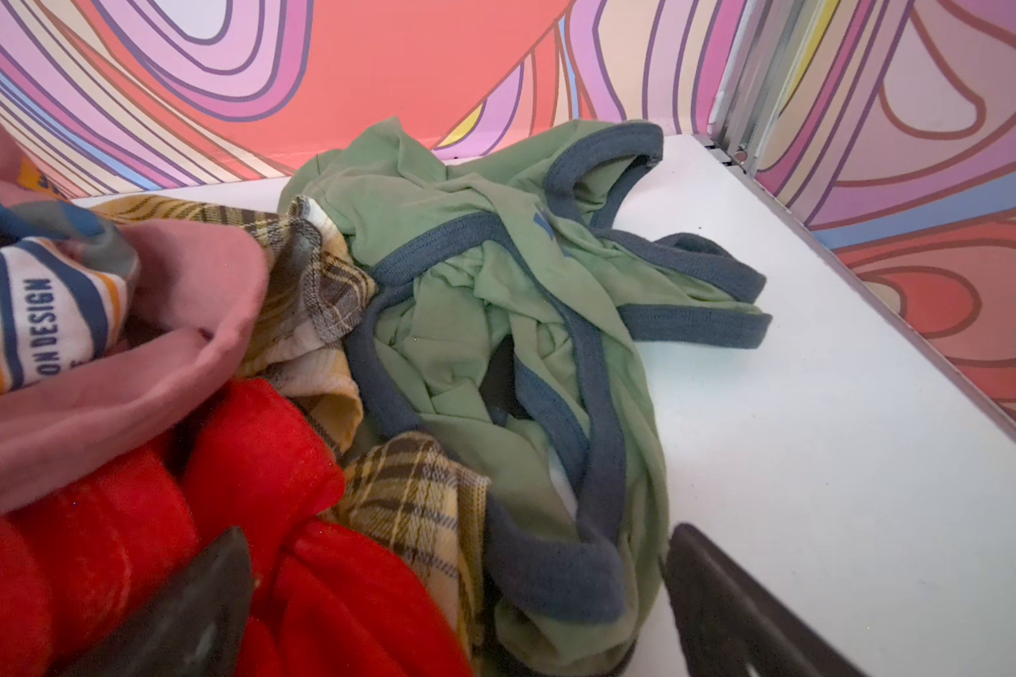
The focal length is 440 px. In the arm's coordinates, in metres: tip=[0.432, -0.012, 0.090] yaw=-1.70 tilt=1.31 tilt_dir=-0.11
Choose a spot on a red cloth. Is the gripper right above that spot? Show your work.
Red cloth: pixel (356, 625)
Going straight down, the gripper lands at: (457, 610)
Gap right in the picture ≈ -0.023 m
Gap up in the picture ≈ -0.007 m
Picture right, in the arm's axes = (cos(yaw), sin(yaw)) = (cos(-1.70), sin(-1.70)) = (-0.129, -0.992)
Picture up, in the arm's axes = (-sin(yaw), cos(yaw)) = (0.992, -0.129)
Move = gap right × picture right + gap up × picture up = -0.023 × (-0.129, -0.992) + (-0.007) × (0.992, -0.129) = (-0.004, 0.024) m
Target = tip + move = (0.432, -0.012) + (-0.004, 0.024) = (0.428, 0.012) m
Length of the move = √((-0.004)² + 0.024²) = 0.024 m
Lined up (within 0.02 m)? 0.024 ≥ 0.02, so no
